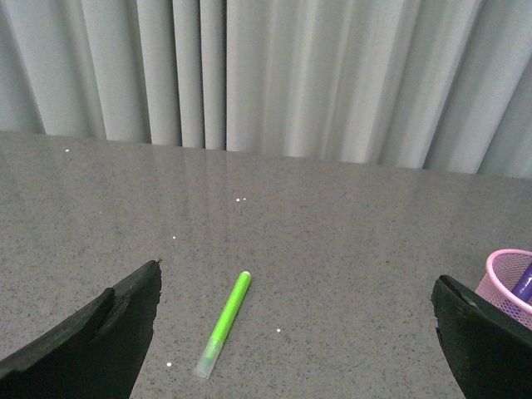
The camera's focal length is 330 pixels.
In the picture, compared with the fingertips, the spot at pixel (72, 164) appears higher.
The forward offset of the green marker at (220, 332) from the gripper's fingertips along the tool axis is 15.1 centimetres.
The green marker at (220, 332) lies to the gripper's left.
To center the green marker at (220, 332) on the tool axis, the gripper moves 5.5 centimetres left and 21.3 centimetres down.
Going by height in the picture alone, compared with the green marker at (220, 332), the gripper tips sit higher.
